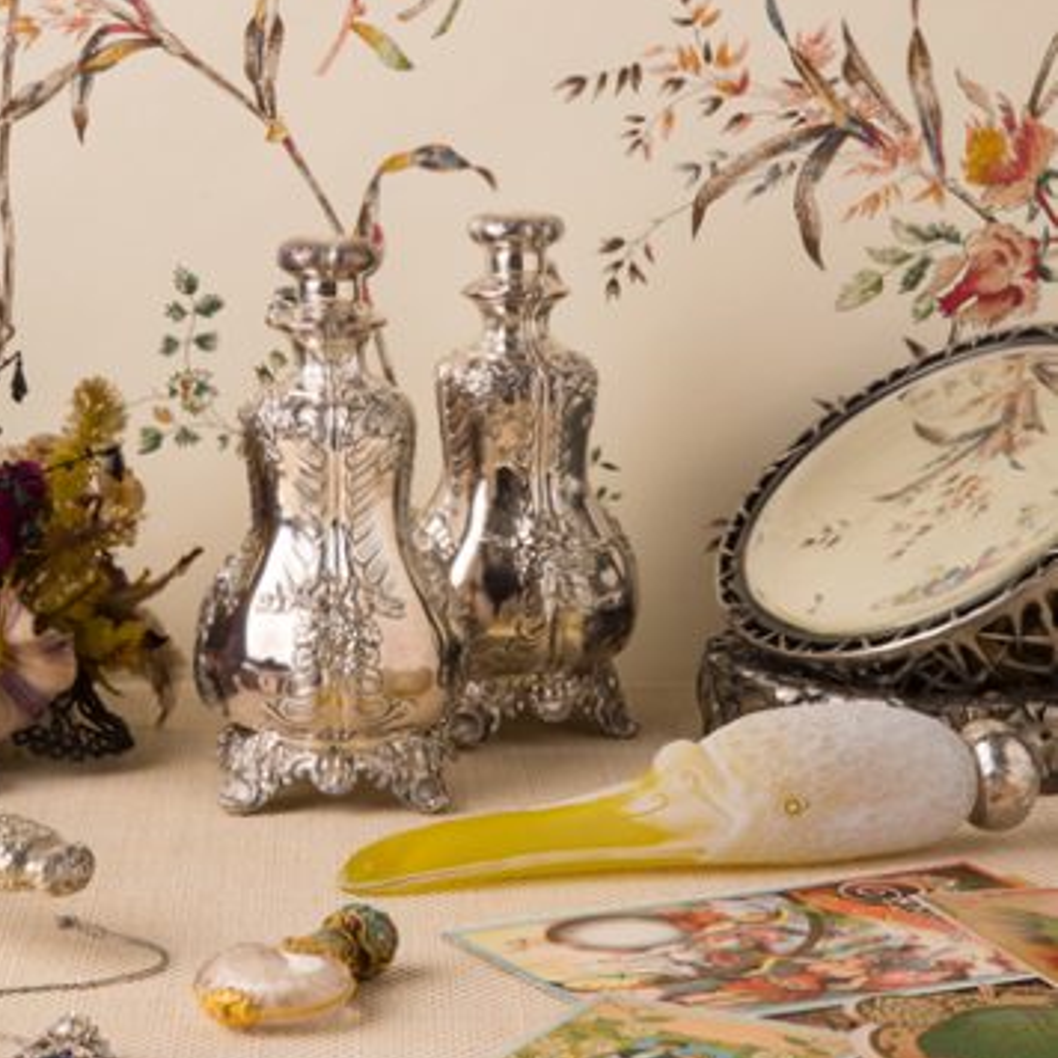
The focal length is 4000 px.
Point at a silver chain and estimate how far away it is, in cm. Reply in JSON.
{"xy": [72, 925], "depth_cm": 96.4}
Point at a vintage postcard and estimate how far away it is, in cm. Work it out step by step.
Position in the image: (759, 946)
Endpoints: (462, 946), (1020, 887)
Size in pixels = sqrt((1020 - 462)**2 + (946 - 887)**2) = 561 px
True size ~ 13.1 cm
Depth = focal length * true size / size in pixels = 4000 * 13.1 / 561 = 93.4 cm
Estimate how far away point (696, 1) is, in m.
1.181
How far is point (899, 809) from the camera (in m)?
1.002
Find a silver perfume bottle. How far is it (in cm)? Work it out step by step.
Position in the image: (328, 572)
Endpoints: (328, 245), (328, 792)
Size in pixels = 792 - 245 = 547 px
True size ~ 14.4 cm
Depth = focal length * true size / size in pixels = 4000 * 14.4 / 547 = 105.3 cm
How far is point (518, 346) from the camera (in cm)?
111.3
